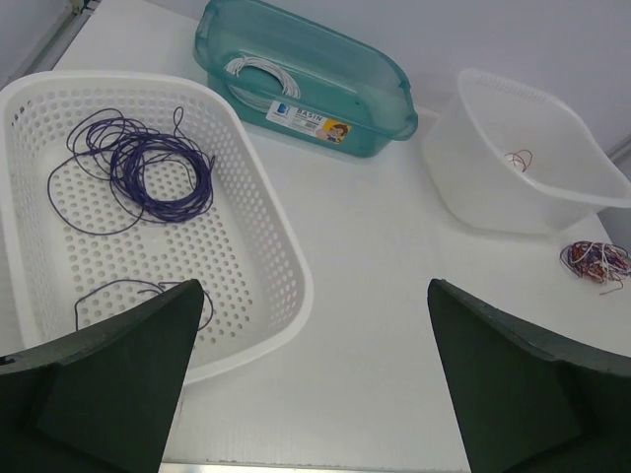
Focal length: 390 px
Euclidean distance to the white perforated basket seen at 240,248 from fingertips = 0.33m.
